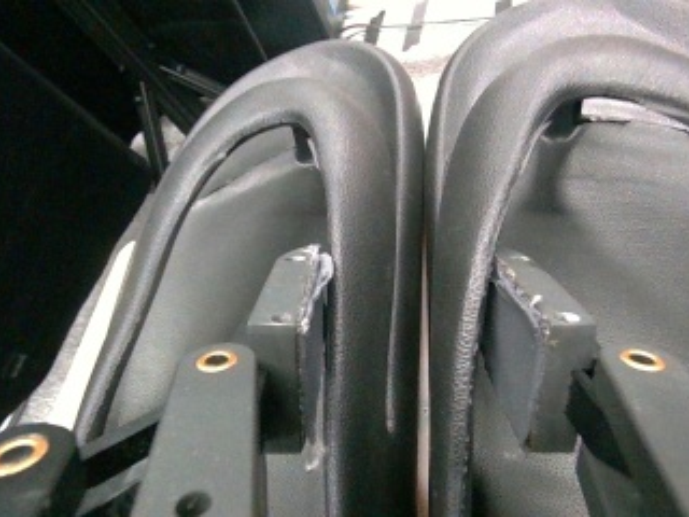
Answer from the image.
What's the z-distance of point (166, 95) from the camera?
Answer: approx. 125.8 cm
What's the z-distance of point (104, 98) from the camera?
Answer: approx. 124.2 cm
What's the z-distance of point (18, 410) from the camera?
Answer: approx. 112.9 cm
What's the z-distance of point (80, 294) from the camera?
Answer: approx. 117.6 cm
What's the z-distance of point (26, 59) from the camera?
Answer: approx. 106.6 cm
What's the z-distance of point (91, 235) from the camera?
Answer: approx. 117.7 cm
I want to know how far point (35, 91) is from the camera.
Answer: approx. 101.8 cm
